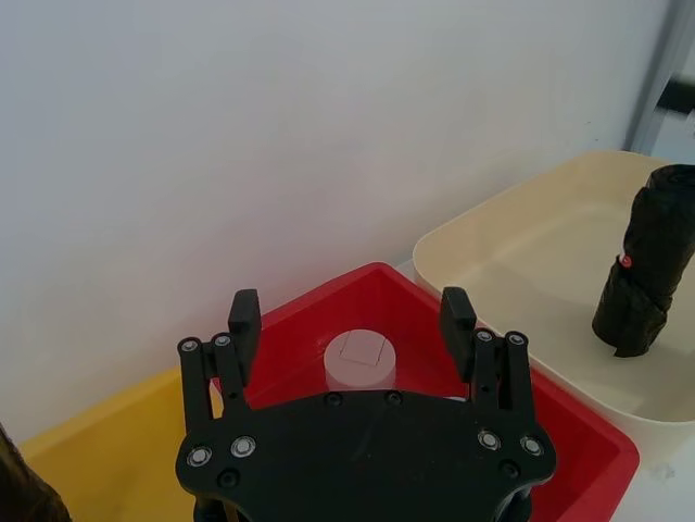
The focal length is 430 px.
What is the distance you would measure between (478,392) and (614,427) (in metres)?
0.17

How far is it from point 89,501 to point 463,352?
0.938 ft

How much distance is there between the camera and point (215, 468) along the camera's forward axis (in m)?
0.10

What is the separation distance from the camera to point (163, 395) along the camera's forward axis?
300mm

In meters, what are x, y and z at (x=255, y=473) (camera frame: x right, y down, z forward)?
(-0.021, 0.050, 0.097)

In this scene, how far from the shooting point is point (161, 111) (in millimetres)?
277

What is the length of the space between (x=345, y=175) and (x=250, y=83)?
0.12m

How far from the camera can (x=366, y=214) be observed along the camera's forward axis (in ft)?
1.42

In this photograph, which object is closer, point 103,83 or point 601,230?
point 103,83

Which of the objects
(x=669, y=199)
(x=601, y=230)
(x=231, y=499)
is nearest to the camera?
(x=231, y=499)

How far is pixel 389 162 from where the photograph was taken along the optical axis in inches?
16.56

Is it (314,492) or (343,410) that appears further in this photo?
(343,410)

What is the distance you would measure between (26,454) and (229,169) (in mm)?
229

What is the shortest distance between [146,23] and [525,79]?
0.41 m

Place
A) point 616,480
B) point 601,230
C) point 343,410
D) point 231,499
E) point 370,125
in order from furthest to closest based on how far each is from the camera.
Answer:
point 601,230 > point 370,125 > point 616,480 > point 343,410 > point 231,499

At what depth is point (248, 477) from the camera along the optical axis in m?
0.10

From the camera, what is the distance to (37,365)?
0.29 metres

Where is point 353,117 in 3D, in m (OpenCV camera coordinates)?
(0.004, -0.118, 0.372)

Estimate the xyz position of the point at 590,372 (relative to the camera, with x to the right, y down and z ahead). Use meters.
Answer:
(0.206, 0.101, 0.363)

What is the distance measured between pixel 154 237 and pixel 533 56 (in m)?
0.45

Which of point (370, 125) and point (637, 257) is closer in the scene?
point (637, 257)

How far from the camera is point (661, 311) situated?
0.34 m

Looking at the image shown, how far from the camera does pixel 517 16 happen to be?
440 mm
